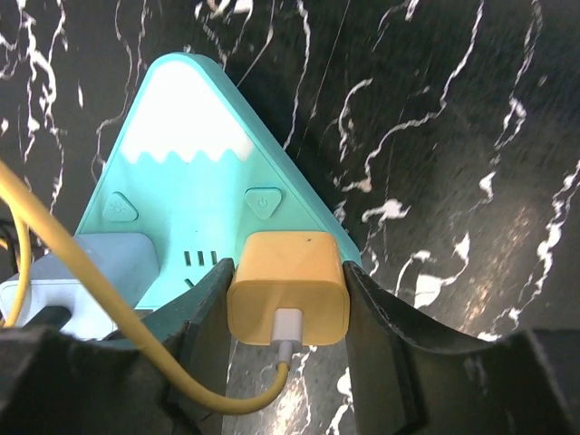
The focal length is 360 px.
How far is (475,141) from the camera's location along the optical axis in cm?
16.7

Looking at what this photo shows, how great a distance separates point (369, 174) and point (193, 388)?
0.14 meters

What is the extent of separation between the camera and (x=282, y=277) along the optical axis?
118mm

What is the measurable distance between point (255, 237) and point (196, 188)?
0.109 feet

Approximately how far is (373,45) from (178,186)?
0.363 ft

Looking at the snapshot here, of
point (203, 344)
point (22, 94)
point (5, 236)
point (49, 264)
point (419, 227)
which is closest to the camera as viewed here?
point (203, 344)

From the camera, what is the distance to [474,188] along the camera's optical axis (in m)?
0.17

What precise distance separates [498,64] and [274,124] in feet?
0.35

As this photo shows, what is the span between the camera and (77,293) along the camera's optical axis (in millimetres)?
126

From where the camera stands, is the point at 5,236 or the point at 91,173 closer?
the point at 91,173

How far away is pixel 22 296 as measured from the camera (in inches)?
4.88

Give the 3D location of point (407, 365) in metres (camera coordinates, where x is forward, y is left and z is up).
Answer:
(0.060, -0.019, -0.025)

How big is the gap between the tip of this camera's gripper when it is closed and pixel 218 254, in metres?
0.04

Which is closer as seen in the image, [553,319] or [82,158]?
[553,319]

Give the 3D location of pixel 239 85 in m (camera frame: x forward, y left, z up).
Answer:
(0.182, 0.028, 0.070)

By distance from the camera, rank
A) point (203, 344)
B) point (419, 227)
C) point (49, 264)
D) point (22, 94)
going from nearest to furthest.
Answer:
1. point (203, 344)
2. point (49, 264)
3. point (419, 227)
4. point (22, 94)

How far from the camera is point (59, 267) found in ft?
0.44

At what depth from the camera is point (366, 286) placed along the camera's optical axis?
10.8cm

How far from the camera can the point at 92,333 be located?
0.13 m

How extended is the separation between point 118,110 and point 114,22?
4.5 cm

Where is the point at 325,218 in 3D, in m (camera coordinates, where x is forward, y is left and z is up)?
(0.162, -0.015, 0.001)

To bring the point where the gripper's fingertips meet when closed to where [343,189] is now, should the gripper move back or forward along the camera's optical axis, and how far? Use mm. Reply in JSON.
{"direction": "forward", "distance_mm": 36}

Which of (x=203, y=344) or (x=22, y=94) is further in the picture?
(x=22, y=94)

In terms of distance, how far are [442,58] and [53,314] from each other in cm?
19.1

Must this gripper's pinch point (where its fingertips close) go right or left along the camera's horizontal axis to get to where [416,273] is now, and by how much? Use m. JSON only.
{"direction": "right", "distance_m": 0.067}

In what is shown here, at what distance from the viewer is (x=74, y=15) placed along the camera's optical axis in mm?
190

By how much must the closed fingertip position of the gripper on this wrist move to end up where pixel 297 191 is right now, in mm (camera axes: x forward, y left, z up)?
(1, -4, 32)
